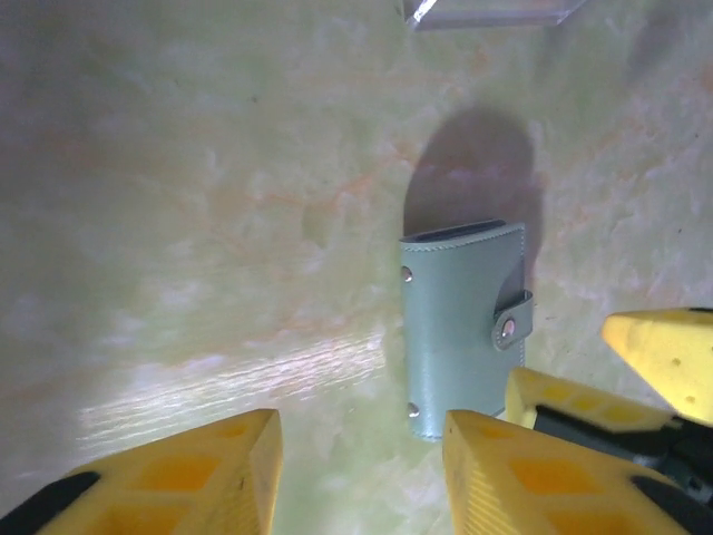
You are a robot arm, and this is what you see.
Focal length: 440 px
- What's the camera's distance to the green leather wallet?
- 0.217 m
